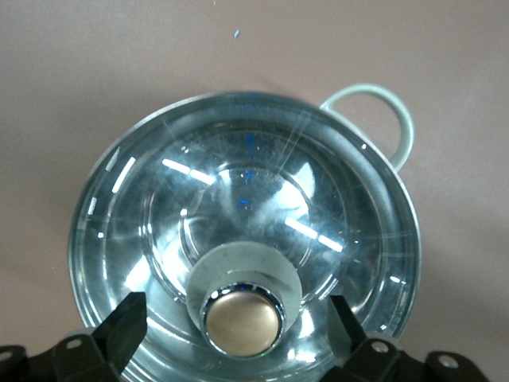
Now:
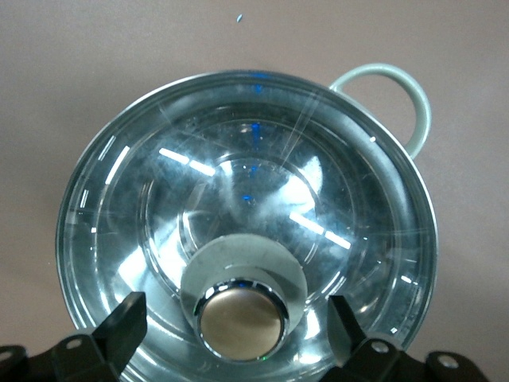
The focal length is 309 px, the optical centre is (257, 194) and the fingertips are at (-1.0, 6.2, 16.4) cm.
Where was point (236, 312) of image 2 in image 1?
[238, 313]
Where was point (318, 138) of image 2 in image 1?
[311, 148]
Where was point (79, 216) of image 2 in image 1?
[87, 222]
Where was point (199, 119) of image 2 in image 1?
[200, 133]
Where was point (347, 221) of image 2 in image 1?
[339, 226]
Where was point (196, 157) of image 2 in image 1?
[196, 166]
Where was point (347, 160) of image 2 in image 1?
[339, 169]
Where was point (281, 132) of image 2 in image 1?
[276, 143]
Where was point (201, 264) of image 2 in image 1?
[205, 270]
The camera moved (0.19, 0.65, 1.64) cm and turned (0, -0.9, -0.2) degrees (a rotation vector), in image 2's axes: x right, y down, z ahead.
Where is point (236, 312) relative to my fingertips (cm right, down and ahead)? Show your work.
Same point in image 1: (238, 313)
Lens distortion: small
With the camera's turn undone = (238, 313) rotated by (0, 0.9, 0.2) degrees = (242, 313)
Disparity in x = 242 - 236 = 6 px, too small to triangulate
Depth ≈ 13.4 cm
Right of the camera = (x - centre x) · depth / focal length = (236 - 257) · 13.4 / 309 = -0.9 cm
Down from the camera = (y - centre y) · depth / focal length = (312 - 194) · 13.4 / 309 = 5.1 cm
From the fingertips = (right, down, depth) - fingertips = (-0.9, 5.1, 13.4) - (-1.0, 6.2, 16.4) = (0.1, -1.1, -3.0) cm
Between the fingers? maybe
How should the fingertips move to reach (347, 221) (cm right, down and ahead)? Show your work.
Same point in image 1: (339, 226)
Lens distortion: small
With the camera's turn undone = (339, 226) rotated by (0, 0.9, 0.2) degrees = (344, 226)
Disparity in y = 226 - 221 = 5 px, too small to triangulate
Depth ≈ 26.3 cm
Right of the camera = (x - centre x) · depth / focal length = (347 - 257) · 26.3 / 309 = 7.7 cm
Down from the camera = (y - centre y) · depth / focal length = (221 - 194) · 26.3 / 309 = 2.3 cm
From the fingertips = (right, down, depth) - fingertips = (7.7, 2.3, 26.3) - (-1.0, 6.2, 16.4) = (8.7, -3.9, 9.9) cm
Between the fingers? no
